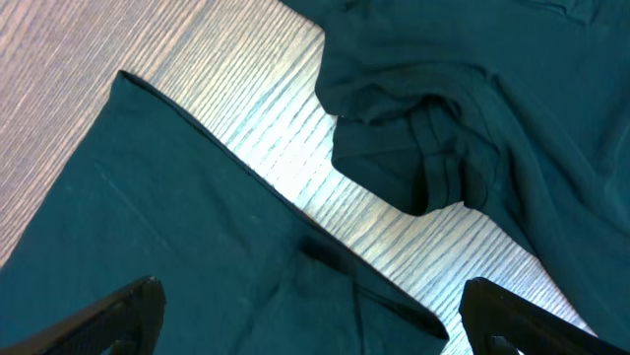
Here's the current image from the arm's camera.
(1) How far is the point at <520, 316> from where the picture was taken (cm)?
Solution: It's 7.0 cm away.
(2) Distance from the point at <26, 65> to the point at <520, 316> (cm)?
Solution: I get 38.2 cm.
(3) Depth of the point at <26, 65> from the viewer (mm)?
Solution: Maybe 276 mm.
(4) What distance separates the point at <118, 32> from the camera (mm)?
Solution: 265 mm, roughly.
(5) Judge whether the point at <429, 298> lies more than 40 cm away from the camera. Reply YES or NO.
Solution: NO
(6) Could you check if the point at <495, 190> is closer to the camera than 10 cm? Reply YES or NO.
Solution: NO
